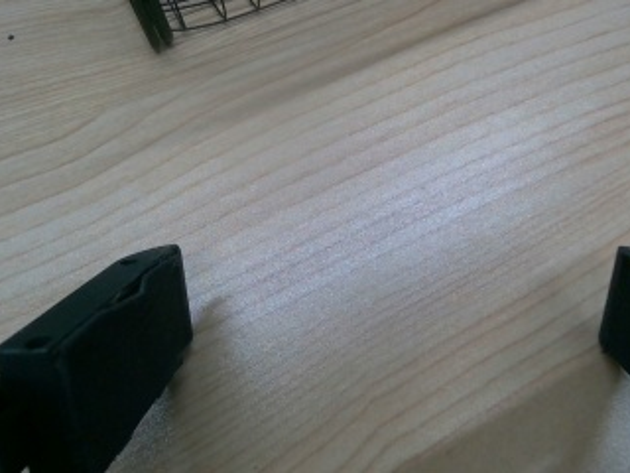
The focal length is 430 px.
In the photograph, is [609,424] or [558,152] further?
[558,152]

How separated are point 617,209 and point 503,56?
0.061 metres

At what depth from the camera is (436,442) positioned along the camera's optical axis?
8.7 cm

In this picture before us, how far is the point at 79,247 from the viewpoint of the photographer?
114 mm

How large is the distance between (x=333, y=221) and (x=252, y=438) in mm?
54

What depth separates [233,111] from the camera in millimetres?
131

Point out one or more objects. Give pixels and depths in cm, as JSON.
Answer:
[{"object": "basket", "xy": [154, 22], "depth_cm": 14.0}]

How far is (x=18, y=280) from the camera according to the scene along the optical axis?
0.366ft

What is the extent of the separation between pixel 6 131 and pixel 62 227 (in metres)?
0.041

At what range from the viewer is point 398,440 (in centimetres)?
8.8

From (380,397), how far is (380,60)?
0.102 metres

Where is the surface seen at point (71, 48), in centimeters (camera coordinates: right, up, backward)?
(-8.0, 6.3, -14.8)

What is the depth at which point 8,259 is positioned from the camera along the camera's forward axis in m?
0.114

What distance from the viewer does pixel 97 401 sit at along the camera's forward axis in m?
0.065

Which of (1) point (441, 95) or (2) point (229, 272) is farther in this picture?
(1) point (441, 95)

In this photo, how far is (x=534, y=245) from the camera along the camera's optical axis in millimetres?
104

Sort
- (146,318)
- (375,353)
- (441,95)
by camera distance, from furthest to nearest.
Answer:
(441,95)
(375,353)
(146,318)

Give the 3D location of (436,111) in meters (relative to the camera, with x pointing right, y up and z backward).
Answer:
(0.036, 0.038, -0.126)
